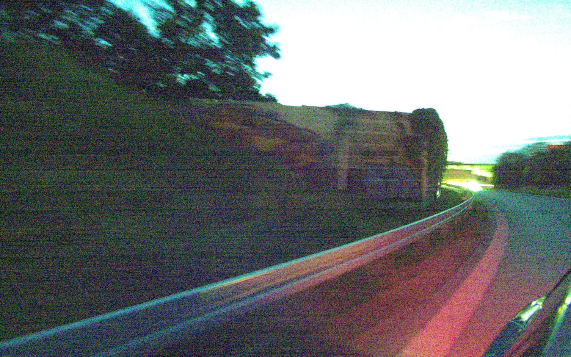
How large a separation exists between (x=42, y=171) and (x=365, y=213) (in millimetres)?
7199

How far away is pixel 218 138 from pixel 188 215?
692 cm

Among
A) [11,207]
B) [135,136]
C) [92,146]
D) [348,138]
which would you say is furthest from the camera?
[348,138]

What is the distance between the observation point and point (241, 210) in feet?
20.4

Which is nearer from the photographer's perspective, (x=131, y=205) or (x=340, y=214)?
(x=131, y=205)

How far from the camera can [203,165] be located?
24.2ft

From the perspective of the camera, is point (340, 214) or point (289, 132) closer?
point (340, 214)

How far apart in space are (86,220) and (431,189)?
13.5m

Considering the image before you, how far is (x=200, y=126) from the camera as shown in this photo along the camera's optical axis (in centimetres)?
1125

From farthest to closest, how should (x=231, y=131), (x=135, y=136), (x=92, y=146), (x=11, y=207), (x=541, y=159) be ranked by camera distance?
(x=541, y=159)
(x=231, y=131)
(x=135, y=136)
(x=92, y=146)
(x=11, y=207)

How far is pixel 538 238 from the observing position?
7.31 m

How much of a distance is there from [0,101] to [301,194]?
6.69m

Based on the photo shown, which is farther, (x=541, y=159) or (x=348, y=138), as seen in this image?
(x=541, y=159)

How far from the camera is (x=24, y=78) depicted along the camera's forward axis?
6.21 m

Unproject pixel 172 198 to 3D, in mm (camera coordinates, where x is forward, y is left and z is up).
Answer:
(5081, 1886, -385)

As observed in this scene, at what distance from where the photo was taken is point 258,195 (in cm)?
657

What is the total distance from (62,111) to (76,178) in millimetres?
3102

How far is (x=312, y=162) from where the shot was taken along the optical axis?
12.3 m

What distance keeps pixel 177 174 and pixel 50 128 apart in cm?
257

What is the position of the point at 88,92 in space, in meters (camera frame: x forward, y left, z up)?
(8.45, 5.53, 2.28)

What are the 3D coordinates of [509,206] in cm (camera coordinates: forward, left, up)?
(1517, -1172, -155)

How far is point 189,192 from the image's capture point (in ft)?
20.9

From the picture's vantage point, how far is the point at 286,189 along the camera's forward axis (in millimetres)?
7707
